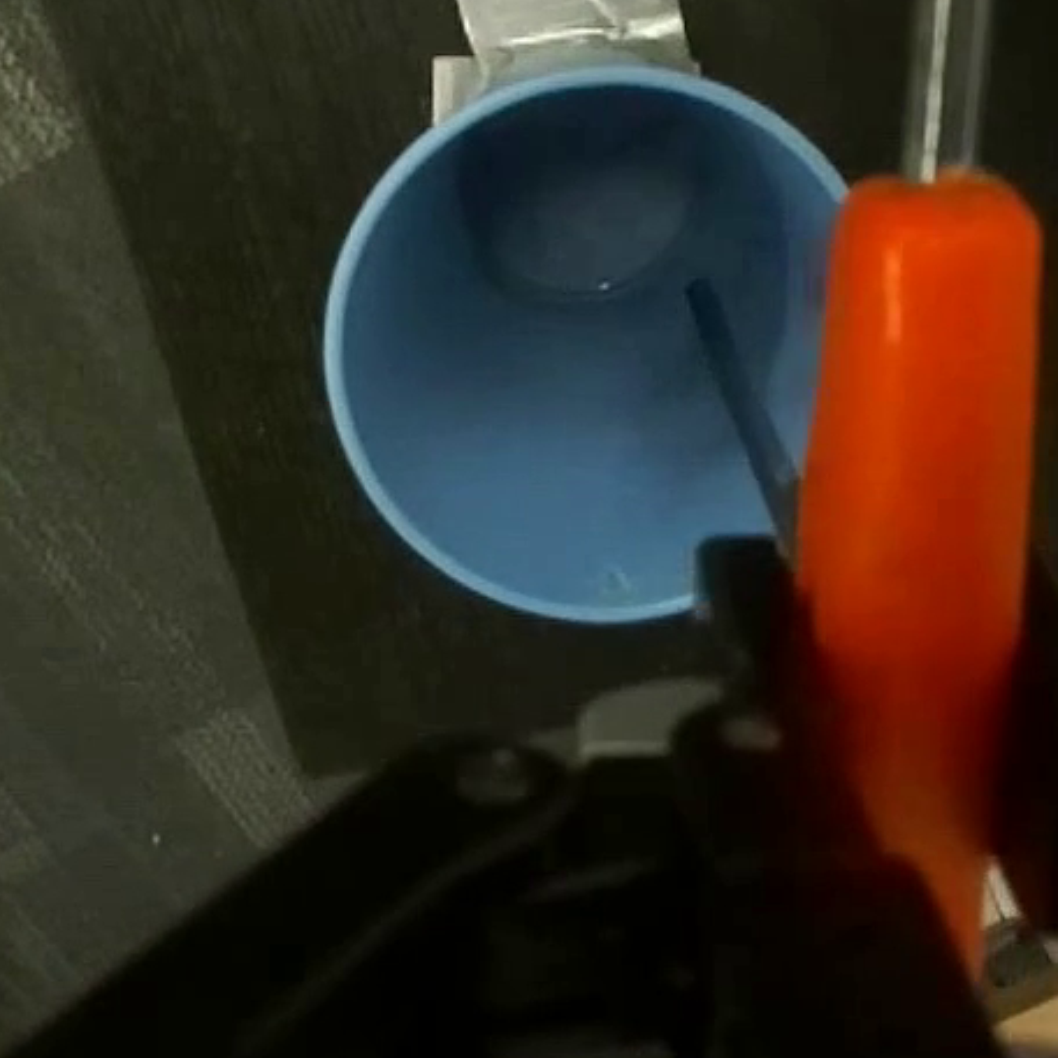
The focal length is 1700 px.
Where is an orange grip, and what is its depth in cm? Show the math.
Position in the image: (917, 483)
Edge pixels: (799, 559), (1026, 569)
Apparent span = √((1026 − 799)² + (569 − 559)²) = 227 px
Real span ≈ 1.9 cm
Depth = focal length × real span ÷ apparent span = 1700 × 1.9 ÷ 227 = 14.2 cm
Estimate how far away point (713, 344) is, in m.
0.35
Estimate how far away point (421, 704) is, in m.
0.43
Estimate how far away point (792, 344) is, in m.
0.33
